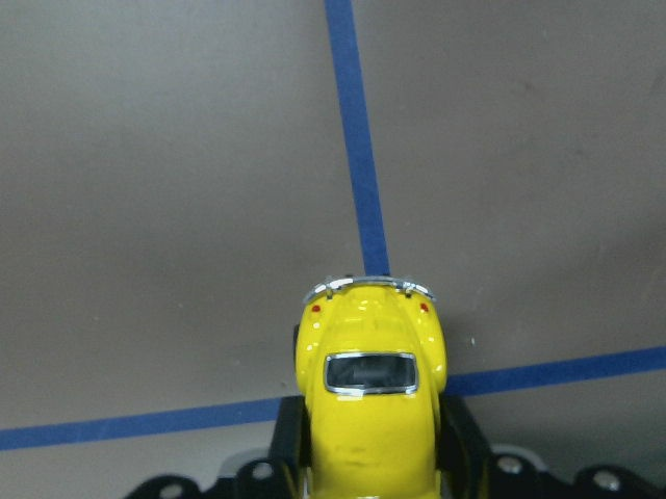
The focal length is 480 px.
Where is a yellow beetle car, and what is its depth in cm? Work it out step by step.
Location: (370, 350)
Opposite edges: (299, 387), (443, 387)
Apparent size = 443 - 299 = 144 px
Physical size: about 4.7 cm
Depth = focal length * physical size / apparent size = 480 * 4.7 / 144 = 15.7 cm
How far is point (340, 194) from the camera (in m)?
0.191
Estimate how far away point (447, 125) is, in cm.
18.4
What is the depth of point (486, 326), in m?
0.196
